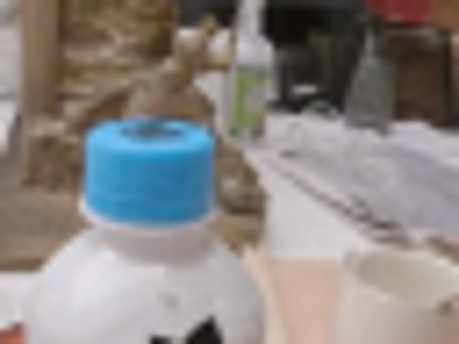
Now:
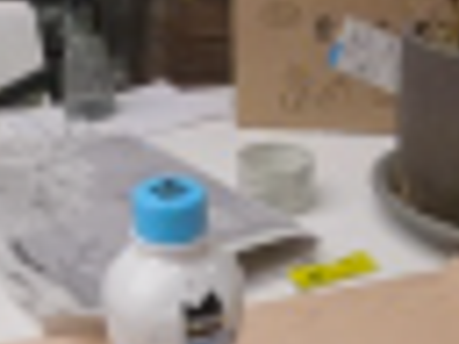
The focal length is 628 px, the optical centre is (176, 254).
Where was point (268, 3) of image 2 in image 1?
out of view
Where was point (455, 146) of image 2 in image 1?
out of view
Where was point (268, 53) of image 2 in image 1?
out of view
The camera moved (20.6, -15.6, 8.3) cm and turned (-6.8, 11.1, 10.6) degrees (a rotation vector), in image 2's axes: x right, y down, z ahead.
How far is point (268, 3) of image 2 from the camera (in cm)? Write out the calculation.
Match in image 1: out of view, so can't triangulate
Depth ≈ 80.3 cm
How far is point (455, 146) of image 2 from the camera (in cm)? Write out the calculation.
Match in image 1: out of view, so can't triangulate
Depth ≈ 55.7 cm
